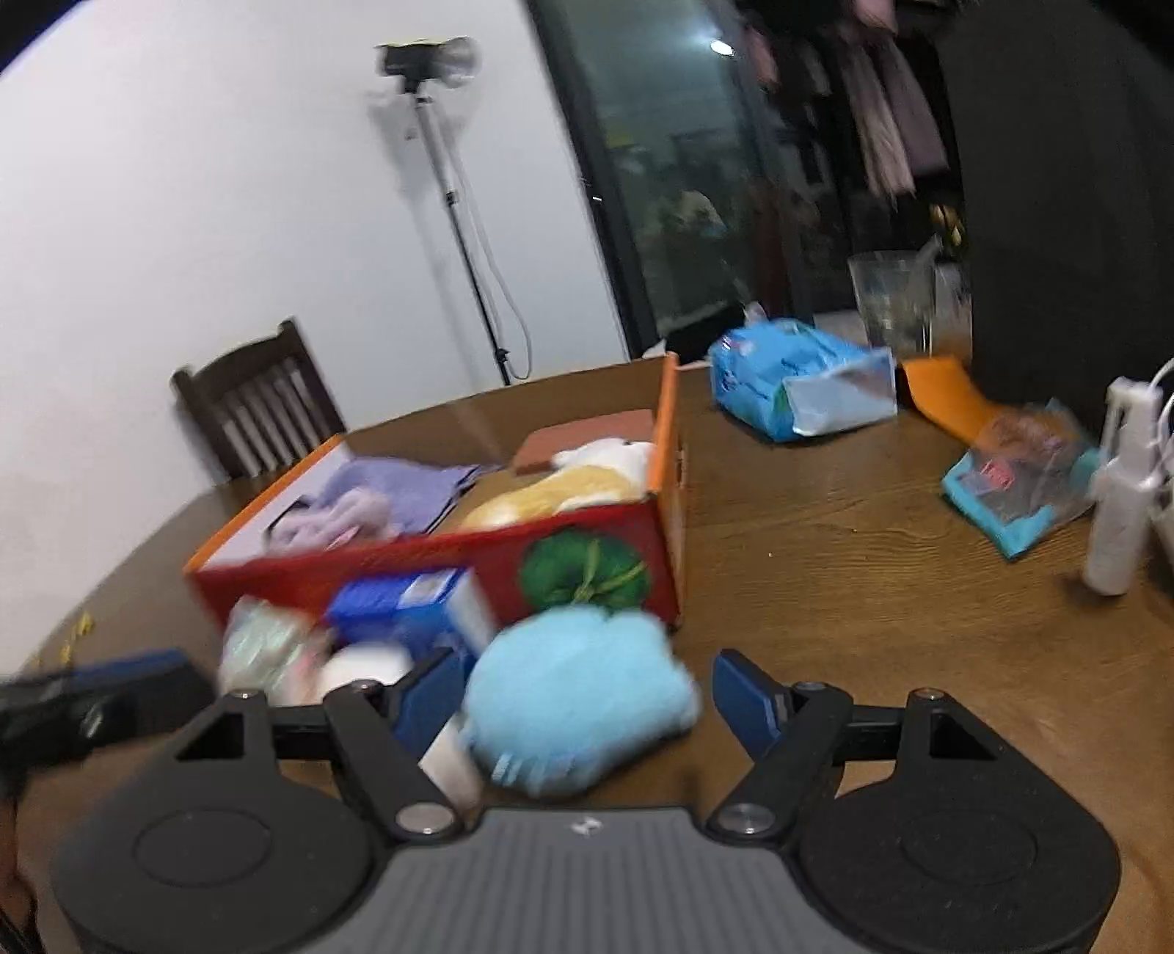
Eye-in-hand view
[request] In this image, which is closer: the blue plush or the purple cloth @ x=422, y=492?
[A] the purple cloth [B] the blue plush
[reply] B
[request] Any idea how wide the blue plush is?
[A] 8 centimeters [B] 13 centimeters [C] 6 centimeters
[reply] A
